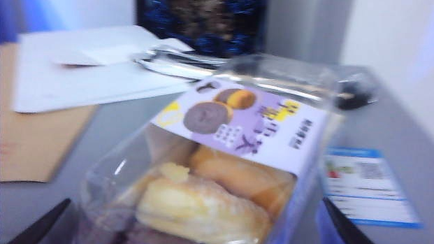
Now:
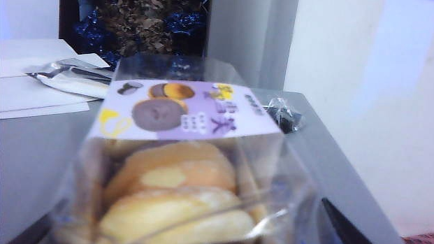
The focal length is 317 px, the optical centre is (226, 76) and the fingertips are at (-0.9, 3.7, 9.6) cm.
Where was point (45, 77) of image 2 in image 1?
[147, 62]
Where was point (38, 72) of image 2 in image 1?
[140, 58]
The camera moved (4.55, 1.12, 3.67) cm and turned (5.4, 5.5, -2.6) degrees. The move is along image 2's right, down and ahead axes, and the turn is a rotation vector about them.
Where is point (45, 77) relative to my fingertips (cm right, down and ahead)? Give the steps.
Same point in image 1: (147, 62)
Lens distortion: small
With the camera's turn undone = (147, 62) rotated by (-5.4, -5.5, 2.6) degrees = (114, 88)
Disparity in x = 114 − 45 = 69 px
Pixels from centre = 114 − 226 = -112 px
Depth = (focal length × move right − pixels from centre × move ahead) ÷ disparity = (317 × 4.55 − (-112) × 3.67) ÷ 69 = (1442.35 − (-411.04)) ÷ 69 = 1853.39 ÷ 69 = 26.9 cm
Right of the camera ≈ -15.2 cm
Down from the camera ≈ 0.1 cm
Offset = (right, down, depth) − fingertips = (-15.2, 0.1, 26.9) − (-0.9, 3.7, 9.6) = (-14.3, -3.6, 17.3) cm
Between the fingers? no
